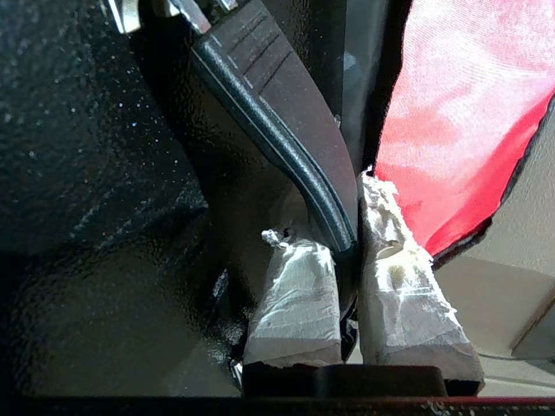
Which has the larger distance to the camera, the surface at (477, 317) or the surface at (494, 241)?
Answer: That would be the surface at (477, 317).
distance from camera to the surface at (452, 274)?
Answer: Roughly 432 millimetres from the viewpoint.
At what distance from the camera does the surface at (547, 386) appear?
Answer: It's about 457 millimetres away.
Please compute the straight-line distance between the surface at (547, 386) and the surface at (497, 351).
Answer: Straight line: 74 millimetres.
